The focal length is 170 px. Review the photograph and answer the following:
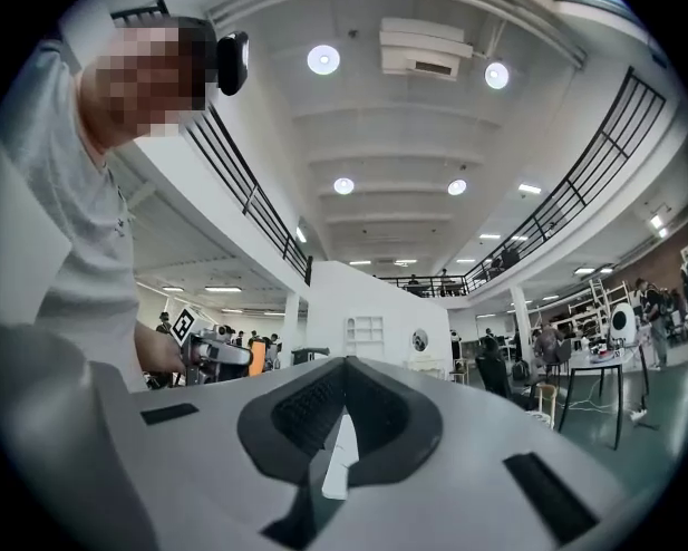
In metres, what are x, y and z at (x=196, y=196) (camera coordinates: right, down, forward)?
(-1.585, -0.846, 1.384)

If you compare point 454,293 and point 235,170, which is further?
point 454,293

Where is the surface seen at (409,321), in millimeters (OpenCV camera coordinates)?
(1737, 1227, 4202)

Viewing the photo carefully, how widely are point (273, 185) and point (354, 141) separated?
2.699 m

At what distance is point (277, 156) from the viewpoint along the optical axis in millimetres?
3148

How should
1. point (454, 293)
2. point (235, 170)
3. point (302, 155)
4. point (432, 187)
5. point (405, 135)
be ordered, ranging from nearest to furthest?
point (235, 170) < point (405, 135) < point (302, 155) < point (432, 187) < point (454, 293)

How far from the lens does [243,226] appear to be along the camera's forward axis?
7.142 feet

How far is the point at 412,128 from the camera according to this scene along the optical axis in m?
3.527

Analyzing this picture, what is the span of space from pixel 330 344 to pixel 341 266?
2248 millimetres

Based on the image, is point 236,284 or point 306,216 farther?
point 306,216

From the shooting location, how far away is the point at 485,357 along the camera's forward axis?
4.034 ft

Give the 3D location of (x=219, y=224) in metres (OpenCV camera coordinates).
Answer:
(-1.520, -0.618, 1.743)

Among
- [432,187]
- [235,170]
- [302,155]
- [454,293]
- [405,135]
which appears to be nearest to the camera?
[235,170]

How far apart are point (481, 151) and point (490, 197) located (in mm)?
1518

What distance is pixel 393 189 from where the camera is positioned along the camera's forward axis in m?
5.462

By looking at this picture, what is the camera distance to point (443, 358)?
12.230 feet

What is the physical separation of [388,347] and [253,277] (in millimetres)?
3734

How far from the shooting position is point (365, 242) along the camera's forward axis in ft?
26.750

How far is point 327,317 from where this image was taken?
4488mm

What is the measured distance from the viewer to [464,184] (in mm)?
3490

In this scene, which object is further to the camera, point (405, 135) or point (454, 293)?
point (454, 293)

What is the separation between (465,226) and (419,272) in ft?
13.705

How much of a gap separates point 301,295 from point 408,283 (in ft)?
14.168
